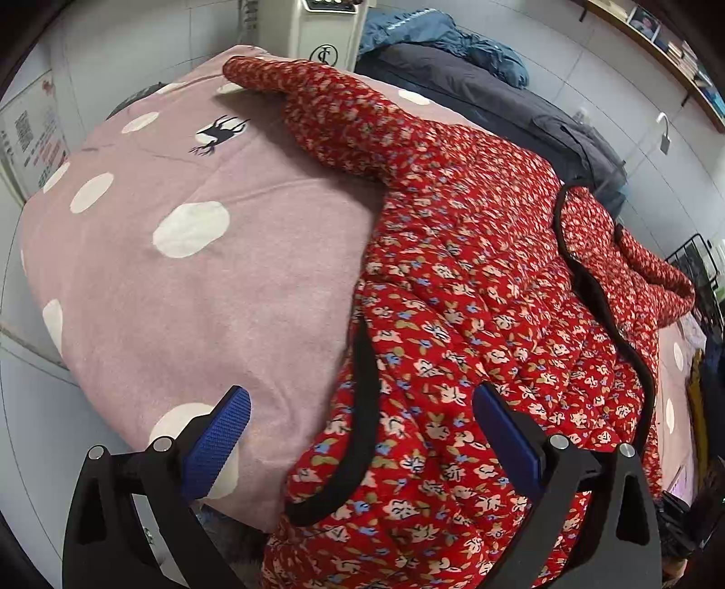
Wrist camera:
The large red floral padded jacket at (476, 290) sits 167 millimeters from the camera.
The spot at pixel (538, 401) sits 138 millimeters from the camera.
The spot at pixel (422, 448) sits 116 millimeters from the camera.
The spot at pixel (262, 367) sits 181 millimeters from the camera.
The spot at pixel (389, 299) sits 164 millimeters from the camera.
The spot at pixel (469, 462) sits 113 millimeters from the camera.
